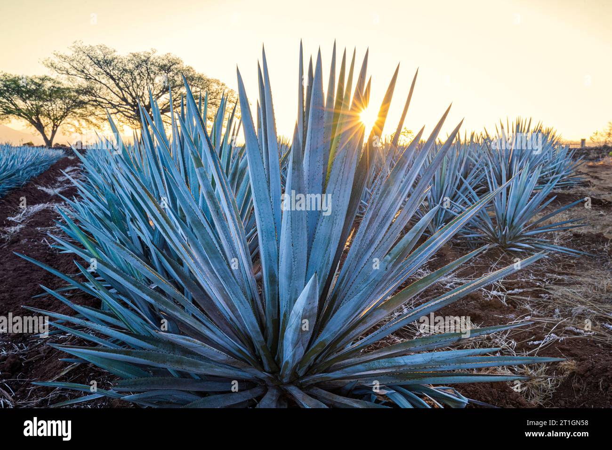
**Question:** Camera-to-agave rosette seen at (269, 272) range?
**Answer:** about 1.30m

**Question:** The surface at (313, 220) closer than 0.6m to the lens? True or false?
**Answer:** false

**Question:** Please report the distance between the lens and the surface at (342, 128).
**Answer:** about 1.29m

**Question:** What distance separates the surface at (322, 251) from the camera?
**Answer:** about 1.29m

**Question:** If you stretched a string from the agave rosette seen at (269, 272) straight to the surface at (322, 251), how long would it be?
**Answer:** about 0.18m

